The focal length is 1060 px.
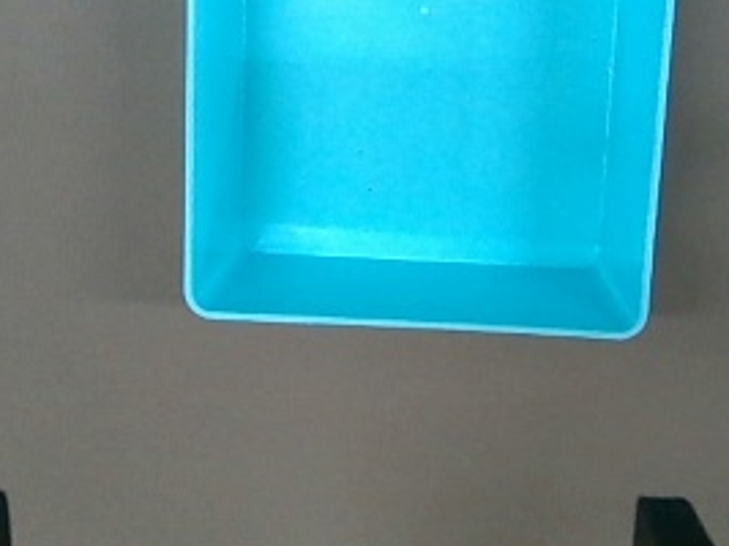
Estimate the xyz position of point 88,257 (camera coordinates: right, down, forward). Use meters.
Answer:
(-0.171, -0.011, 0.664)

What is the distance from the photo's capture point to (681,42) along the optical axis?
23.88 inches

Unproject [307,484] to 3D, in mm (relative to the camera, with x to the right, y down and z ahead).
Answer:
(-36, 133, 696)

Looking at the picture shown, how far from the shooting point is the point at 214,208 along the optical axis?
590mm

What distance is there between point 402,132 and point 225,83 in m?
0.11

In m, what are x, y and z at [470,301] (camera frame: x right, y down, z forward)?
(0.059, 0.015, 0.589)

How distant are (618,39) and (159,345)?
33.8 cm

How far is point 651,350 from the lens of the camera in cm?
65.9

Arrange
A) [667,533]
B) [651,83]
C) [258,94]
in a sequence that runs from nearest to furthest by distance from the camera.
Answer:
[667,533] < [651,83] < [258,94]

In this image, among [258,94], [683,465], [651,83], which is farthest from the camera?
[683,465]

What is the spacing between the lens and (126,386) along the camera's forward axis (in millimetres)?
685

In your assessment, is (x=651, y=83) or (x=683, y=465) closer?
(x=651, y=83)

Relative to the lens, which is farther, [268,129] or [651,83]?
[268,129]

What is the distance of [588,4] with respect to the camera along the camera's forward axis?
60.3 cm

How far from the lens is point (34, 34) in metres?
0.63

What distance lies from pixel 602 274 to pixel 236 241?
0.714 ft

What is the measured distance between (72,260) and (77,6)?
0.16 metres

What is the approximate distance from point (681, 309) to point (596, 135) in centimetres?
12.1

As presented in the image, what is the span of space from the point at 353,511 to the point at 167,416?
134mm

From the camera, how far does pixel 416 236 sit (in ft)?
2.12

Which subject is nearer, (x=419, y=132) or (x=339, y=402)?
(x=419, y=132)

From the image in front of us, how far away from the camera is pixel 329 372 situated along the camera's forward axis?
0.67 m

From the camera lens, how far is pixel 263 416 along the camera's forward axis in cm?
68.5
